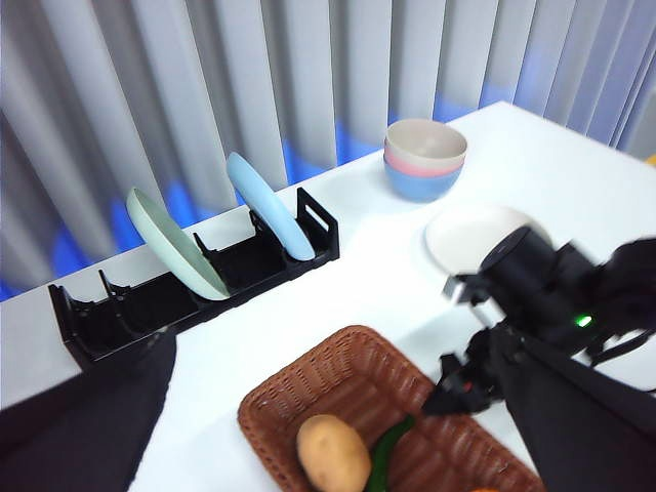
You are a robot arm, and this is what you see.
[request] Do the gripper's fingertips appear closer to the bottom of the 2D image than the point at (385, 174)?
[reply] yes
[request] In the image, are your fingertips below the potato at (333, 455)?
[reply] no
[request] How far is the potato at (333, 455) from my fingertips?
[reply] 37.5 centimeters
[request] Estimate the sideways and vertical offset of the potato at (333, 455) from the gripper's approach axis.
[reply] left by 0.2 centimeters, then down by 28.4 centimeters
